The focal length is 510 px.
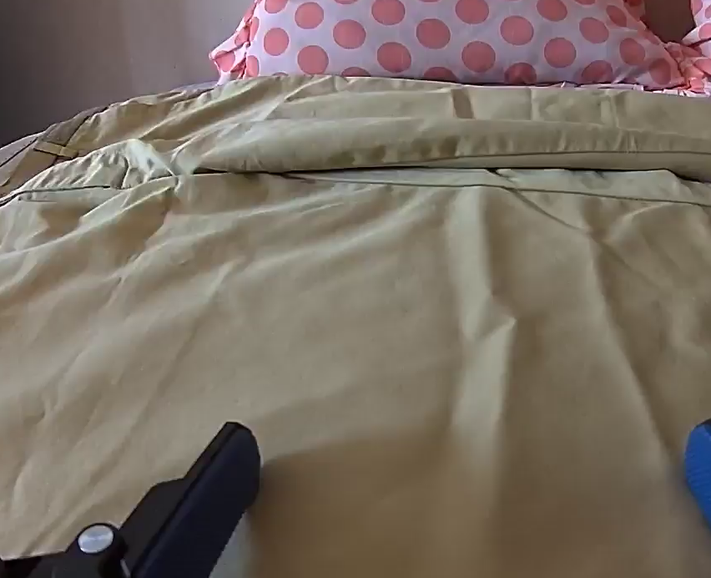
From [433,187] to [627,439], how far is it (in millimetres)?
160

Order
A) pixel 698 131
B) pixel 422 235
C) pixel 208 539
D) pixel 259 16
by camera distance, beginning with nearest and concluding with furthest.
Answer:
pixel 208 539
pixel 422 235
pixel 698 131
pixel 259 16

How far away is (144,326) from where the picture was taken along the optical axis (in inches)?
6.86

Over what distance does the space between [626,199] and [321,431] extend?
175mm

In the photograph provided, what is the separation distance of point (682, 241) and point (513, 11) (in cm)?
30.9

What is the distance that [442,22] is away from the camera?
39.8 centimetres

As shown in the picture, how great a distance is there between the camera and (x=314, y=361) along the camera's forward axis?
0.15 metres

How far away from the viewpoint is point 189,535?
0.08 m

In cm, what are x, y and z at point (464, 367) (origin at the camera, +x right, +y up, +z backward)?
(3.0, -2.2, -13.9)

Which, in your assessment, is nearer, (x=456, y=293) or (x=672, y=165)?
(x=456, y=293)

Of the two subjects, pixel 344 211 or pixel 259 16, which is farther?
pixel 259 16

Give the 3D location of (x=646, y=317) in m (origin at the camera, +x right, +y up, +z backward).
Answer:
(0.091, -0.009, -0.143)

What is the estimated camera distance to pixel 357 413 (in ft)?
0.43

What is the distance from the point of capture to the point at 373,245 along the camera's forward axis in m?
0.20

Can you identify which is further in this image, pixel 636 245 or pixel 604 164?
pixel 604 164

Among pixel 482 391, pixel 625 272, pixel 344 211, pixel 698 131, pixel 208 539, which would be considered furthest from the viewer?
pixel 698 131

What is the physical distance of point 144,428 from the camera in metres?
0.13

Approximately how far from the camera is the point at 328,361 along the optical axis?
0.15 metres

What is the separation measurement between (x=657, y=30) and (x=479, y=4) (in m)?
0.27

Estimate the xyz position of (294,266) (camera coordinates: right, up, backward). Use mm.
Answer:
(-24, 8, -196)

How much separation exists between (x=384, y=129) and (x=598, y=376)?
0.553 ft

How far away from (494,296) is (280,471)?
0.293ft

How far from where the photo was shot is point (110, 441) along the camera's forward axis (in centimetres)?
13.1
